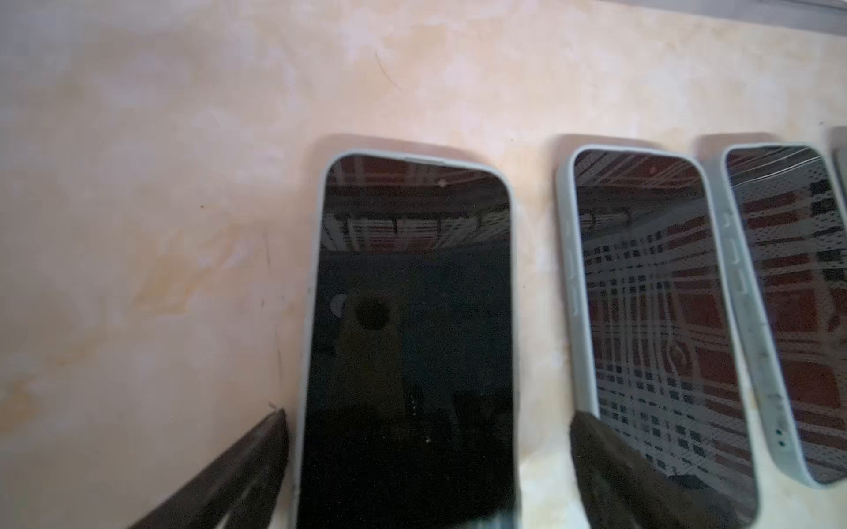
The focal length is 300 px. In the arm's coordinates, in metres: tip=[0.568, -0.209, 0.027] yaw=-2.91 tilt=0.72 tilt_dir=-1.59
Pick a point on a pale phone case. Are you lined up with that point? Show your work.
Pale phone case: pixel (406, 335)
Where the gripper would land if it went straight down: (423, 427)
Gap right in the picture ≈ -0.007 m
Gap up in the picture ≈ 0.028 m
Picture right, in the arm's axes = (cos(yaw), sin(yaw)) = (cos(-2.91), sin(-2.91)) = (-0.973, -0.230)
Picture up, in the arm's axes = (-sin(yaw), cos(yaw)) = (0.230, -0.973)
Move = gap right × picture right + gap up × picture up = -0.007 × (-0.973, -0.230) + 0.028 × (0.230, -0.973) = (0.013, -0.026) m
Target = tip + move = (0.568, -0.209) + (0.013, -0.026) = (0.581, -0.235) m
Length of the move = √(0.013² + (-0.026)²) = 0.029 m
Lined up (within 0.02 m)? 0.029 ≥ 0.02, so no
